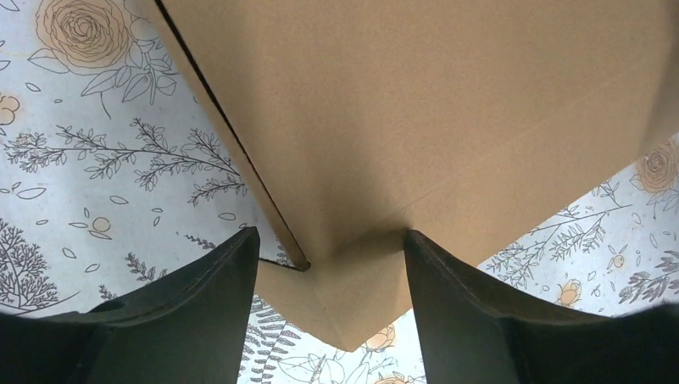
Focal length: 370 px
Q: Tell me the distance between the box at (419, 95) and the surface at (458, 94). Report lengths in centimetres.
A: 1.7 cm or so.
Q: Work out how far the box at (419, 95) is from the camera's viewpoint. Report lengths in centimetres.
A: That's 13.9 cm.
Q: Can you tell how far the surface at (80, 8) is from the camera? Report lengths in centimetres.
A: Depth: 16.7 cm.
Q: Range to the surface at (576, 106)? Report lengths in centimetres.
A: The depth is 16.4 cm.
